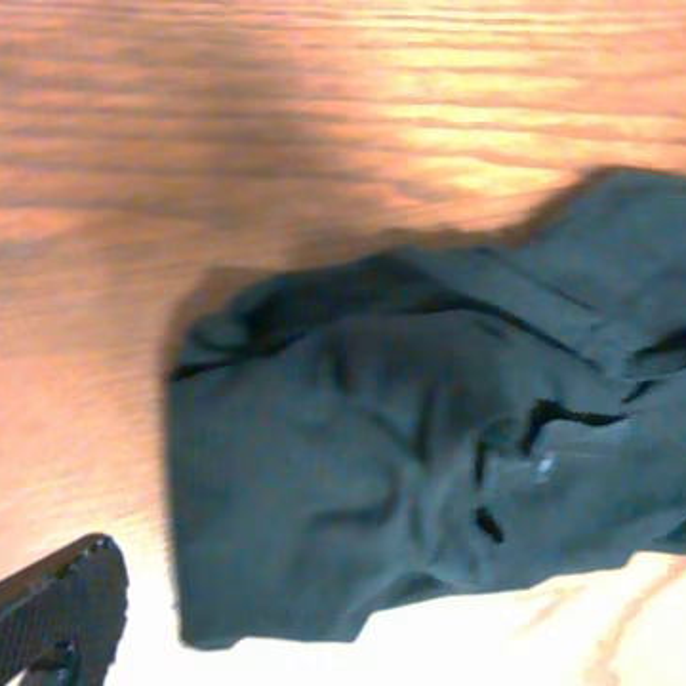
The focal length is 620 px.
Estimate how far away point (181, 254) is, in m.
0.245
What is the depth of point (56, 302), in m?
0.230
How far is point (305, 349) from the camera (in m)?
0.238
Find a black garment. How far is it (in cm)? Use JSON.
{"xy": [473, 420], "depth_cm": 24.4}
